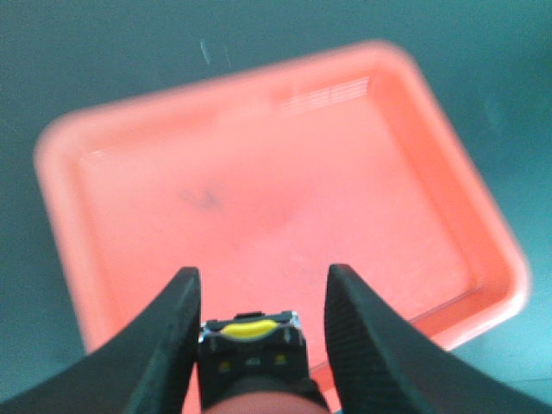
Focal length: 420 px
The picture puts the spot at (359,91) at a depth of 41 centimetres.
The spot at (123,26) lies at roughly 38 centimetres from the camera.
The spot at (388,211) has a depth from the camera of 37 centimetres.
